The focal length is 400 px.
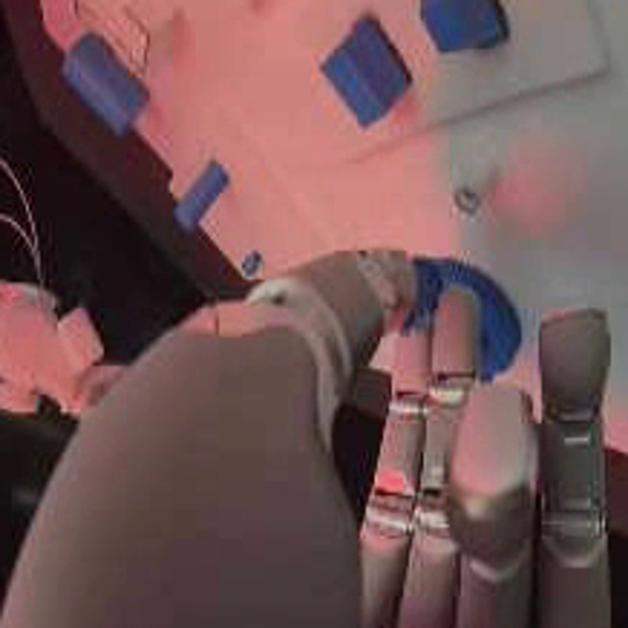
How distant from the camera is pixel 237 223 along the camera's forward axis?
30.5 cm

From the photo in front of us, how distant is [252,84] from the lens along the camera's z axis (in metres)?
0.179

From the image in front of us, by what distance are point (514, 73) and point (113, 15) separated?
0.182m

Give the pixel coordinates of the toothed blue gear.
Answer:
[488, 303]

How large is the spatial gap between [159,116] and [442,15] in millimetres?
247

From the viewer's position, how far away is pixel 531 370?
7.11 inches

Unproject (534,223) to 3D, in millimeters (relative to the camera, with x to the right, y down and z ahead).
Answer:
(79, -29, 128)

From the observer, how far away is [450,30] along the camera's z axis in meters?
0.081

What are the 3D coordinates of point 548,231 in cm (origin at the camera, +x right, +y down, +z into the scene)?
(8.3, -2.7, 12.6)

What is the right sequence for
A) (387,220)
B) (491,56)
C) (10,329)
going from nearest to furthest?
(491,56) < (387,220) < (10,329)

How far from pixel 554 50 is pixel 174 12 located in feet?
0.544

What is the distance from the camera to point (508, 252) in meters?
0.147

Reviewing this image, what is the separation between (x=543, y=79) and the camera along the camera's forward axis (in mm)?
87

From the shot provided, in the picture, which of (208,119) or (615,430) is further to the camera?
(208,119)

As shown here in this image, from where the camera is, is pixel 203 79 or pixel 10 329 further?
pixel 10 329

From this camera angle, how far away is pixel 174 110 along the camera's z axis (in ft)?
0.817

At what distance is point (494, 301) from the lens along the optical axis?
6.30 inches

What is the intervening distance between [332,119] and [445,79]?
6.1 cm
